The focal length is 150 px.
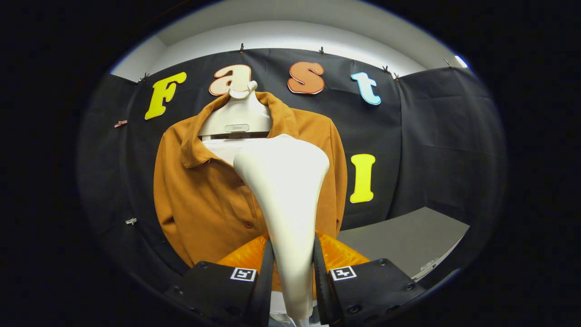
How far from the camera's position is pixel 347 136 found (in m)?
0.763

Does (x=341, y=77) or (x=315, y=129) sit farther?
(x=341, y=77)

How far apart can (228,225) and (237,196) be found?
0.064 m

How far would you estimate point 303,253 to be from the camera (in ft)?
0.338

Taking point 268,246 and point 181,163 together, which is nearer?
point 268,246

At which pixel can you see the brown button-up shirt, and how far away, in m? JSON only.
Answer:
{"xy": [204, 195], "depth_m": 0.213}

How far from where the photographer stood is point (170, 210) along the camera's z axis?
0.634 ft

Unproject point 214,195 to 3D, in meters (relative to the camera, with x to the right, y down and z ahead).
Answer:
(-0.131, 0.050, 0.215)

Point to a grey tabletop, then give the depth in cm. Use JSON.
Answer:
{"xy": [404, 241], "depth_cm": 30.1}

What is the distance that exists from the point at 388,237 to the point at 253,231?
398 millimetres

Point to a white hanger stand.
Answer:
(237, 115)

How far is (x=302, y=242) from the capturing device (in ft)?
0.350

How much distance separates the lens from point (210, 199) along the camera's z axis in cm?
21.4

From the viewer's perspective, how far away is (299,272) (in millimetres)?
97

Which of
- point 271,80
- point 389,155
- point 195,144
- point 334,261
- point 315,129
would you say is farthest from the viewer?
point 389,155

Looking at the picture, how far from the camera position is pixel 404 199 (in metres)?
0.868

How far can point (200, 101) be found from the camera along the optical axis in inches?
21.05

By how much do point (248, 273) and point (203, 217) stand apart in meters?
0.194

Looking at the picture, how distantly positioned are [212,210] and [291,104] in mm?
649

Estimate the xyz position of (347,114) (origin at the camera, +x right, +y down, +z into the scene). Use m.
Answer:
(0.301, -0.354, 0.747)

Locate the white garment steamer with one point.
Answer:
[286,190]
